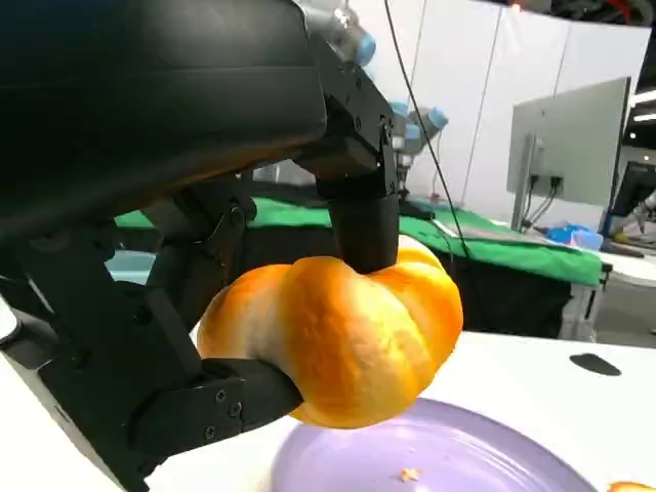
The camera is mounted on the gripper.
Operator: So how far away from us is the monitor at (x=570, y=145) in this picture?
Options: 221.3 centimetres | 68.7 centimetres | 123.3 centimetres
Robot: 123.3 centimetres
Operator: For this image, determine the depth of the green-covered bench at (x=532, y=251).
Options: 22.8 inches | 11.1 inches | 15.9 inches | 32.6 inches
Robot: 32.6 inches
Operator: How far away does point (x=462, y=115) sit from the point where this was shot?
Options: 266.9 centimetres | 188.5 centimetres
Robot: 188.5 centimetres
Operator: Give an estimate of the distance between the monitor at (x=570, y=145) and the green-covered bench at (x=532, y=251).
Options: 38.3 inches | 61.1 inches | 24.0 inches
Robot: 24.0 inches
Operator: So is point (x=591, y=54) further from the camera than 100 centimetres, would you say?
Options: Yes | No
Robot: Yes
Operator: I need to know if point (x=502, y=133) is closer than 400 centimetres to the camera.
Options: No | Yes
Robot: Yes
